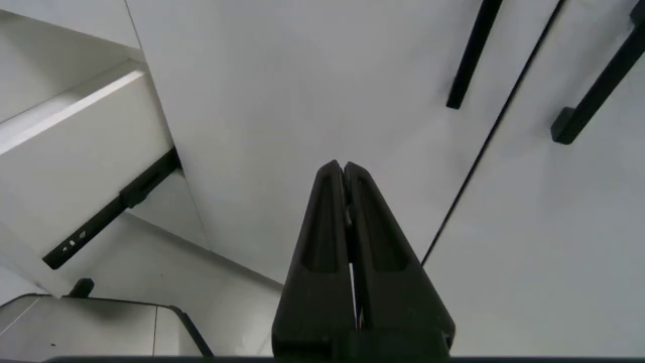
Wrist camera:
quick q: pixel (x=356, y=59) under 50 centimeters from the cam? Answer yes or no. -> Yes
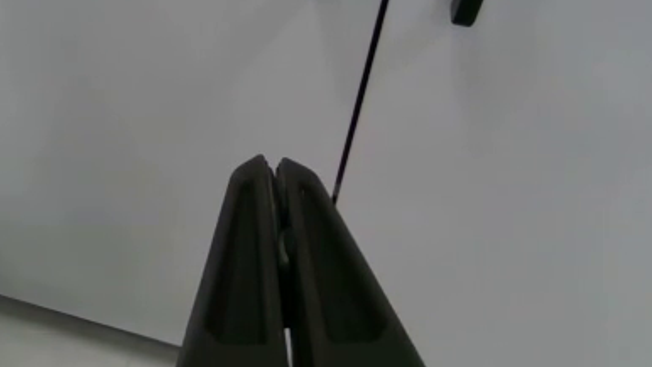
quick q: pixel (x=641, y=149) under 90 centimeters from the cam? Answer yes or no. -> Yes
